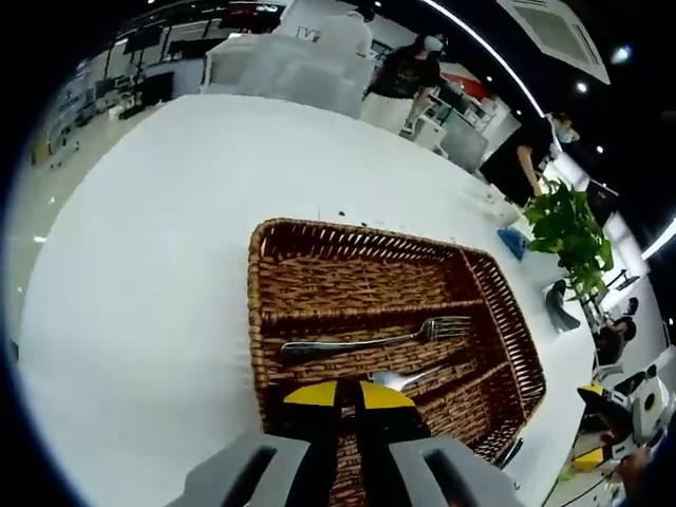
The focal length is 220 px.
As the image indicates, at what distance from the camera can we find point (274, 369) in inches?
5.86

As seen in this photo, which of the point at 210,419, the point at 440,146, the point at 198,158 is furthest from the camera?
the point at 440,146

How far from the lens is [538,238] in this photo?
42.4 centimetres

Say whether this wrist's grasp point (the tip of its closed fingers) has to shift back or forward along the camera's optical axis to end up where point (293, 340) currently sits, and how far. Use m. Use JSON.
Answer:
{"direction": "forward", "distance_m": 0.041}

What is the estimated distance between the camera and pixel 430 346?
0.218m

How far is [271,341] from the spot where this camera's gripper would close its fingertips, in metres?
0.068

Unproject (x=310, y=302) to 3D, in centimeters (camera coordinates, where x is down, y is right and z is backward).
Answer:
(2.6, -3.6, -19.4)

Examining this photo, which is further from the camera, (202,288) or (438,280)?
(438,280)

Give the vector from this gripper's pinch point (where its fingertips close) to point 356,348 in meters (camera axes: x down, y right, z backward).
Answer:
(0.014, 0.008, -0.061)

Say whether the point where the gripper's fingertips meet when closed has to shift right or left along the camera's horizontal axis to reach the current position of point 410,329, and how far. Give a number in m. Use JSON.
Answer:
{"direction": "right", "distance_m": 0.064}

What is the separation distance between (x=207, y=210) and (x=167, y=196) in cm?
6.5

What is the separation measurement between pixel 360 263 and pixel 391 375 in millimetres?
121

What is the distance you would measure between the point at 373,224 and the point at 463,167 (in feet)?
6.171

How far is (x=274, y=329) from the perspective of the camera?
0.493 feet

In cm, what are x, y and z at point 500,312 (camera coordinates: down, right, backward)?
(6.2, 23.9, -29.4)

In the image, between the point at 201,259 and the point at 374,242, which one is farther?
the point at 374,242

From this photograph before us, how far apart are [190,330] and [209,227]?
4.41 inches

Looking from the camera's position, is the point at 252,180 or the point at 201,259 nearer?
the point at 201,259

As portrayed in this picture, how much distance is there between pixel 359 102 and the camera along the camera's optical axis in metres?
0.651

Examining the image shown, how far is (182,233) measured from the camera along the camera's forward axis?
0.588 ft

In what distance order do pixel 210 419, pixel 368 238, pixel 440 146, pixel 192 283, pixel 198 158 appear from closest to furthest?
pixel 210 419 → pixel 192 283 → pixel 368 238 → pixel 198 158 → pixel 440 146

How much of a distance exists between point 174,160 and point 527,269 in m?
0.910

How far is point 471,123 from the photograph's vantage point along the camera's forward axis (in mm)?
3503

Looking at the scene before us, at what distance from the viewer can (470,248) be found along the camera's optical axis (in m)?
0.287

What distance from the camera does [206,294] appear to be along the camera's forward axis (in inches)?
6.39

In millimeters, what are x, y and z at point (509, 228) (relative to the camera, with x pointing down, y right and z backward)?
(-151, 543, -608)

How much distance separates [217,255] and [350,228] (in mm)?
131
